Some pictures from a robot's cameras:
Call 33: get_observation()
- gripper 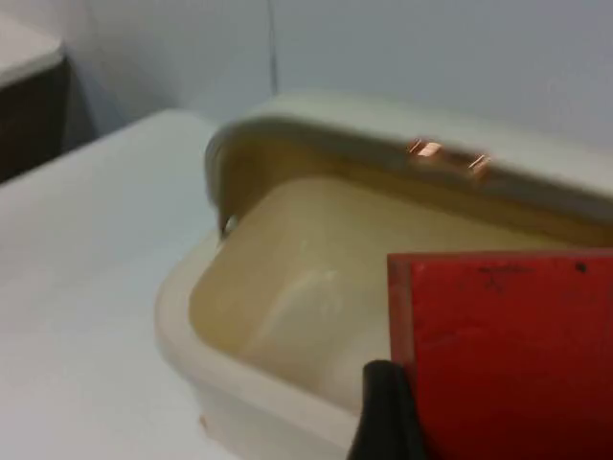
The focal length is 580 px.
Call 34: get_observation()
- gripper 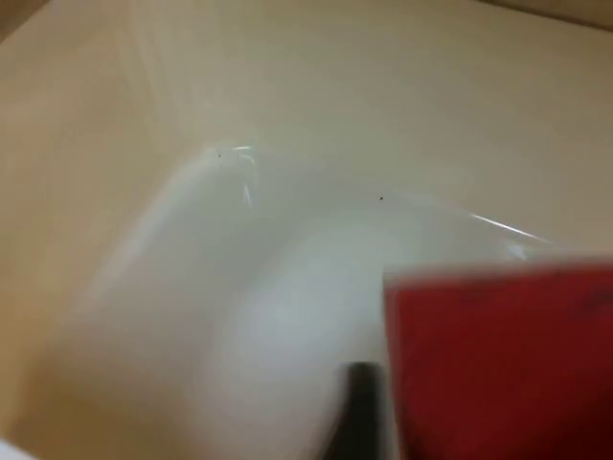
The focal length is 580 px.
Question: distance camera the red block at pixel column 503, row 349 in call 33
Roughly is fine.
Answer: ~97 millimeters

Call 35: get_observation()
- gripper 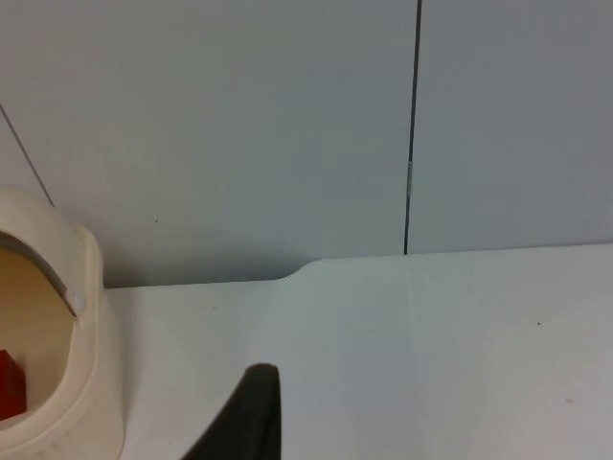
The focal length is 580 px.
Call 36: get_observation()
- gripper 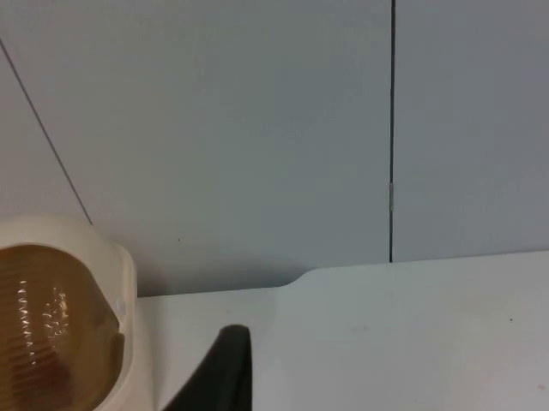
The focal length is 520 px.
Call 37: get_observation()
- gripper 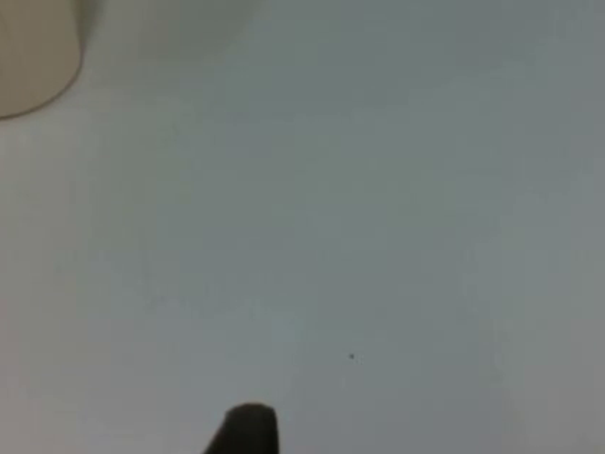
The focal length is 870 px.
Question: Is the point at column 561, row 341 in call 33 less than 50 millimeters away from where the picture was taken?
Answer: no

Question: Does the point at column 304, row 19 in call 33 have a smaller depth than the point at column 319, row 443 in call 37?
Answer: no

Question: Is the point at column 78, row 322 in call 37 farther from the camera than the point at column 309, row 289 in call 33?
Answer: no

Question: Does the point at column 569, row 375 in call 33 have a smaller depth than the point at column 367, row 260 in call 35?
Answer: yes

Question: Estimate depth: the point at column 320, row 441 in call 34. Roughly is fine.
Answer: ~267 millimeters

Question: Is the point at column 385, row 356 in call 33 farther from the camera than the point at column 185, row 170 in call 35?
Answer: no

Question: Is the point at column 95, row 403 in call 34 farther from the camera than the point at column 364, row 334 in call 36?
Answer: no

